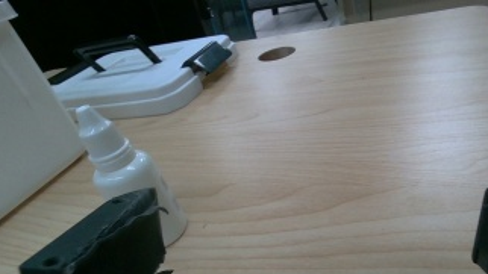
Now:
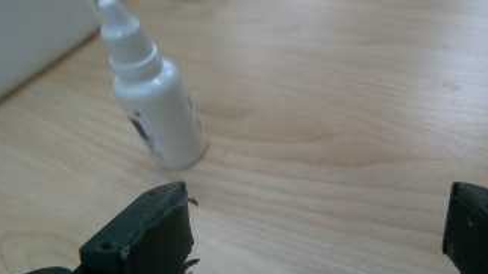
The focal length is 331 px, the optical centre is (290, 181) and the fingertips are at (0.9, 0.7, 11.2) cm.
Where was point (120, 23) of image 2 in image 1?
[93, 124]
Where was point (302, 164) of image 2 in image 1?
[276, 219]
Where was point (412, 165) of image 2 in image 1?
[376, 197]
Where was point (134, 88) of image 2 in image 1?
[110, 176]
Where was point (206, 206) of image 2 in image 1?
out of view
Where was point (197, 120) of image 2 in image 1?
[174, 200]
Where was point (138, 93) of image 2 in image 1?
[114, 179]
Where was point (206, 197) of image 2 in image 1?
[189, 268]
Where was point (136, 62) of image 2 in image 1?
[111, 153]
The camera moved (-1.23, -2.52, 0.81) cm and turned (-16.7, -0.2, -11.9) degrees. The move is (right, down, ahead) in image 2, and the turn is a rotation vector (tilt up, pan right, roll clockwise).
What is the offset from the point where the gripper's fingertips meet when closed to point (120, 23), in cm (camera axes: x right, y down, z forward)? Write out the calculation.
Same point in image 1: (93, 124)
Lens distortion: small
Without the rotation = (93, 124) rotated by (16.7, 0.2, 11.9) degrees = (99, -29)
Disparity in y = -29 - 23 = -52 px
Pixels from centre = -29 - 181 = -210 px
Depth = (focal length * move down - pixels from centre * move ahead) / disparity = (331 * (-2.52) - (-210) * 0.81) / (-52) = (-834.12 - (-170.1)) / (-52) = -664.02 / (-52) = 12.8 cm
Right of the camera = (x - centre x) * depth / focal length = (120 - 290) * 12.8 / 331 = -6.6 cm
Down from the camera = (y - centre y) * depth / focal length = (23 - 181) * 12.8 / 331 = -6.1 cm
Offset = (right, down, depth) - fingertips = (-6.6, -6.1, 12.8) - (0.9, 0.7, 11.2) = (-7.5, -6.8, 1.6) cm
Between the fingers? no
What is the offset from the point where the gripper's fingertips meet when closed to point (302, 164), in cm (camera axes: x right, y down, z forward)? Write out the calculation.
Same point in image 1: (276, 219)
Lens distortion: small
Without the rotation = (276, 219) rotated by (16.7, 0.2, 11.9) degrees = (280, 119)
Disparity in y = 119 - 164 = -45 px
Pixels from centre = 119 - 181 = -62 px
Depth = (focal length * move down - pixels from centre * move ahead) / disparity = (331 * (-2.52) - (-62) * 0.81) / (-45) = (-834.12 - (-50.22)) / (-45) = -783.9 / (-45) = 17.4 cm
Right of the camera = (x - centre x) * depth / focal length = (302 - 290) * 17.4 / 331 = 0.6 cm
Down from the camera = (y - centre y) * depth / focal length = (164 - 181) * 17.4 / 331 = -0.9 cm
Offset = (right, down, depth) - fingertips = (0.6, -0.9, 17.4) - (0.9, 0.7, 11.2) = (-0.3, -1.6, 6.2) cm
Between the fingers? no
